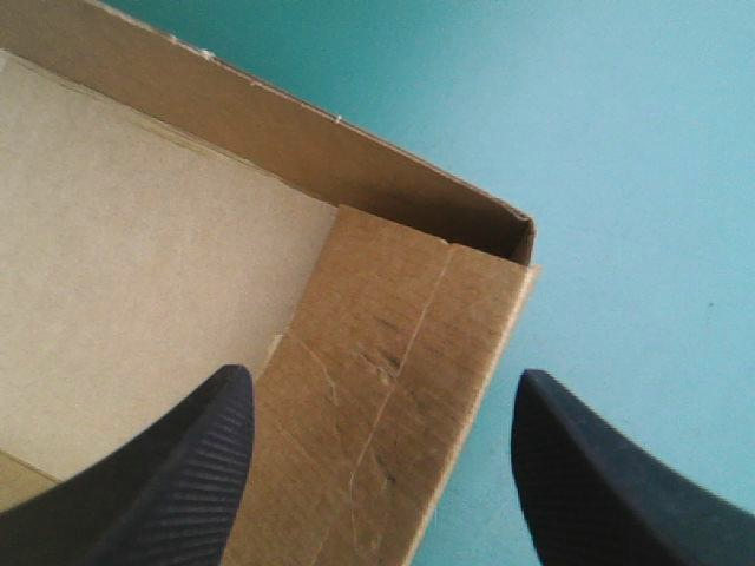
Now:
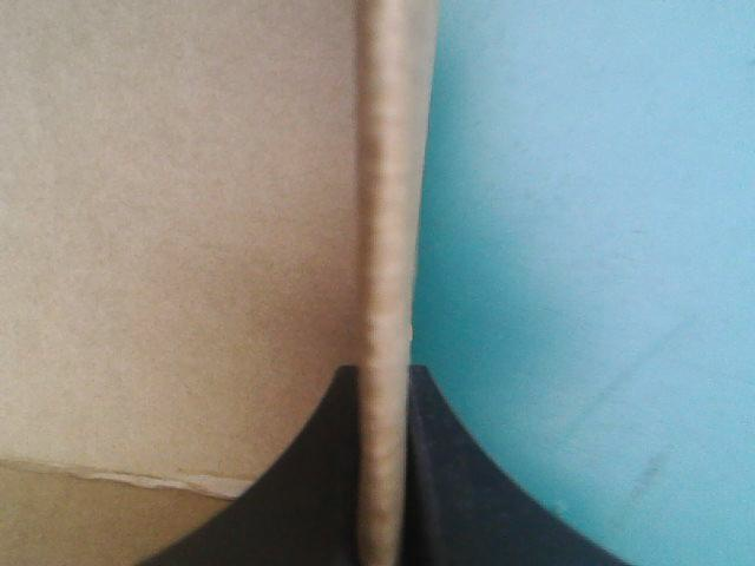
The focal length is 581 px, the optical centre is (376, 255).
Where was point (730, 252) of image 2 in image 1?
[698, 446]
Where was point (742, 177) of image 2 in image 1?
[709, 387]
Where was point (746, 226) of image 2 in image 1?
[710, 427]
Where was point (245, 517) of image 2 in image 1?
on the gripper
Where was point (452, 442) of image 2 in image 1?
on the gripper
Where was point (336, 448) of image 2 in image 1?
on the gripper
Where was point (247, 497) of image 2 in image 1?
on the gripper
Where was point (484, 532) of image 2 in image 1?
on the gripper
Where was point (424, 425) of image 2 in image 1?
on the gripper
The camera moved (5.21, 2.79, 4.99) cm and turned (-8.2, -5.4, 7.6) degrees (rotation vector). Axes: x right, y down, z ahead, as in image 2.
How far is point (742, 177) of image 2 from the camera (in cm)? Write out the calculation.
Match in image 1: (709, 387)
Lens distortion: small
With the camera's turn undone = (709, 387) rotated by (8.2, 5.4, -7.6) degrees = (789, 257)
Disparity in y = 257 - 177 = 80 px
Pixels from centre = 257 - 255 = 2 px
Depth = (focal length * move down - pixels from centre * move ahead) / disparity = (581 * 2.79 - 2 * 4.99) / 80 = (1620.99 - 9.98) / 80 = 1611.01 / 80 = 20.1 cm
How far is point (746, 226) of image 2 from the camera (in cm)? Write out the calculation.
Match in image 1: (710, 427)
Lens distortion: small
With the camera's turn undone = (710, 427) rotated by (8.2, 5.4, -7.6) degrees = (792, 297)
Disparity in y = 297 - 226 = 71 px
Pixels from centre = 297 - 255 = 42 px
Depth = (focal length * move down - pixels from centre * move ahead) / disparity = (581 * 2.79 - 42 * 4.99) / 71 = (1620.99 - 209.58) / 71 = 1411.41 / 71 = 19.9 cm
